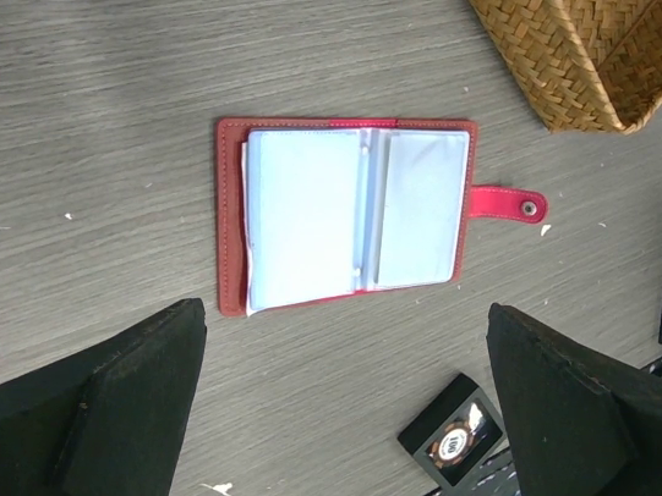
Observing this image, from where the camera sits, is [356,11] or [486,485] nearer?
[356,11]

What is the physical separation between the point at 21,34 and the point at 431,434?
0.330 meters

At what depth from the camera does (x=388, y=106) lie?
29.3 cm

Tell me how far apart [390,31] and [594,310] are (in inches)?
11.99

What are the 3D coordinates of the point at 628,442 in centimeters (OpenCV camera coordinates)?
(4.2, 2.7, 7.2)

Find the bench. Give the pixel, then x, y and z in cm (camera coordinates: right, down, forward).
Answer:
[18,95], at (-12.6, -6.2, 21.7)

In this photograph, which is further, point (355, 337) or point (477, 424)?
point (477, 424)

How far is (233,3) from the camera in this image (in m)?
0.241

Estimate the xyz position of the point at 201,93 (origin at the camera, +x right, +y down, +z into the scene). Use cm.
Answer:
(-6.0, -7.2, 24.8)

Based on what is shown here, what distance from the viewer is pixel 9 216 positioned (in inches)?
9.04

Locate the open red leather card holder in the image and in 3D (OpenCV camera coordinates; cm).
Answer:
[349,211], at (1.1, -2.1, 30.1)

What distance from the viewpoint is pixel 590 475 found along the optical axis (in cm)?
8.4

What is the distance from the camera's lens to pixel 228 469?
1.060 feet

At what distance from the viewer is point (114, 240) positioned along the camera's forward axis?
0.825 feet

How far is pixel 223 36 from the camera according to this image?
0.244 meters

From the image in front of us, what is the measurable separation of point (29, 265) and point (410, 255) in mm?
200

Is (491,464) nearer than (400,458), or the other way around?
(400,458)

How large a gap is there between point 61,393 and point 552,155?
0.353m

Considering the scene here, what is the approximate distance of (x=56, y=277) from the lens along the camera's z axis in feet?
0.806
